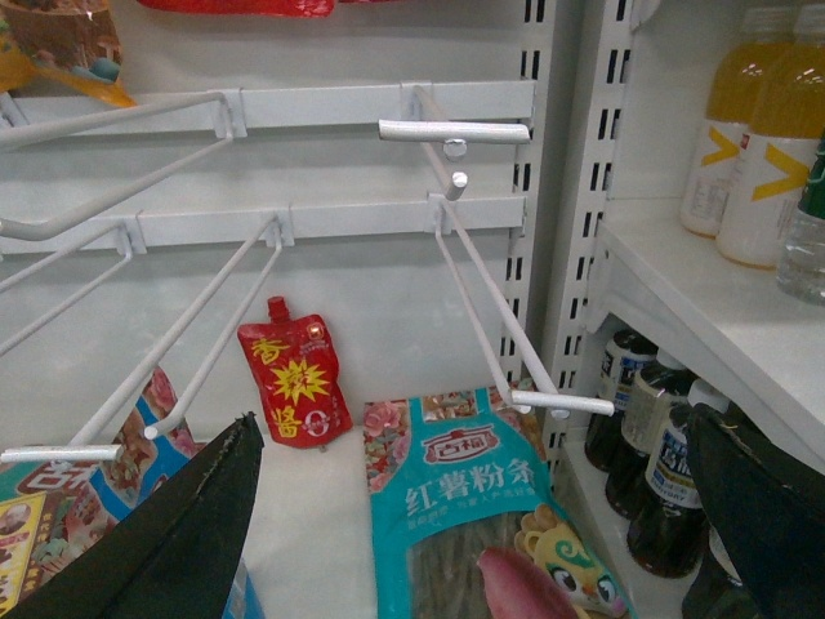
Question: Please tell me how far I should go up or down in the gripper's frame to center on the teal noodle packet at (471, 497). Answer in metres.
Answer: 0.297 metres down

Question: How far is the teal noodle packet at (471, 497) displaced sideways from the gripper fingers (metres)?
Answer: 0.034 metres right

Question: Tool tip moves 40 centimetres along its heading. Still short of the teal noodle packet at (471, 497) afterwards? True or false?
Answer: false

